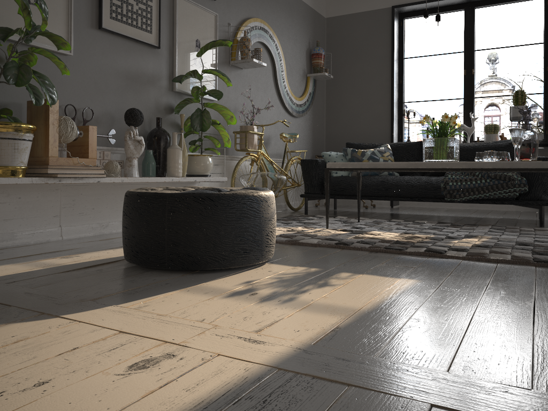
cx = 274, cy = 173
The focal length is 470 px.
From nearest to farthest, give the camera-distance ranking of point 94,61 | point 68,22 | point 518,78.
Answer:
point 68,22 → point 94,61 → point 518,78

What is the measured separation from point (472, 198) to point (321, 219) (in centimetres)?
130

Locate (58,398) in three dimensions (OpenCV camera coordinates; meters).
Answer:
(-0.40, 0.41, 0.87)

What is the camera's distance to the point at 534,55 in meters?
32.5

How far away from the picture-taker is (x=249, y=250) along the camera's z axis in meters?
2.05

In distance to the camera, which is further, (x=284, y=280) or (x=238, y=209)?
(x=238, y=209)

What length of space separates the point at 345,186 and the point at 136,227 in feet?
9.65

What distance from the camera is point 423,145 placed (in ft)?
11.1

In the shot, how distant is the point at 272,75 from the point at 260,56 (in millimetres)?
708

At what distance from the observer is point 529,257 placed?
7.55 feet

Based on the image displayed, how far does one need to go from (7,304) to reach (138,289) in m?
0.41

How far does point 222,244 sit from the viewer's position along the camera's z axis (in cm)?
198

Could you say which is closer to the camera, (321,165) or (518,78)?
(321,165)

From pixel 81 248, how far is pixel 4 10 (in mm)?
1386

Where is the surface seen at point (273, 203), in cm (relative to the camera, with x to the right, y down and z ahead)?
(0, 14, 223)

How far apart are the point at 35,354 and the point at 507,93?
36.9 metres

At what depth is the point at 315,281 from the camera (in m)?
1.85

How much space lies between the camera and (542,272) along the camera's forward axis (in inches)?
80.9

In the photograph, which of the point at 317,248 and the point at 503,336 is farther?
the point at 317,248

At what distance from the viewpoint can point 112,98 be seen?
3.33 metres

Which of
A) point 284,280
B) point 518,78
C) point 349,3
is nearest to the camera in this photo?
point 284,280

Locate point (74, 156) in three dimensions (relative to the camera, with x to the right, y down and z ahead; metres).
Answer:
(-1.23, -0.10, 2.90)

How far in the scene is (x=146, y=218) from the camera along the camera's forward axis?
78.5 inches
